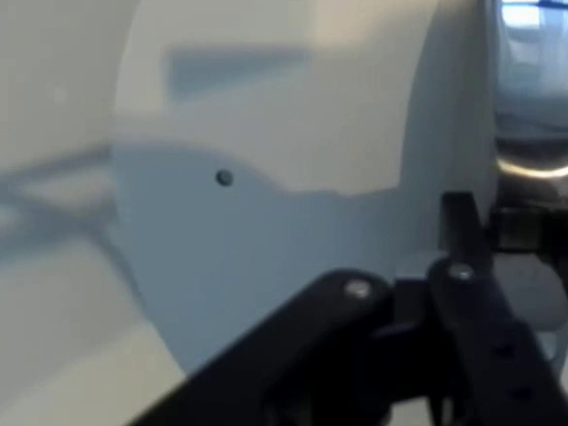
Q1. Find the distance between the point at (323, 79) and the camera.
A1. The picture puts the point at (323, 79) at a depth of 16.5 cm.

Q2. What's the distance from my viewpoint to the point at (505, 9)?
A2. The distance from the camera to the point at (505, 9) comes out to 13.8 cm.

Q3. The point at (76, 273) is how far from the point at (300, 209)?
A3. Measured point to point, the point at (300, 209) and the point at (76, 273) are 12.9 cm apart.

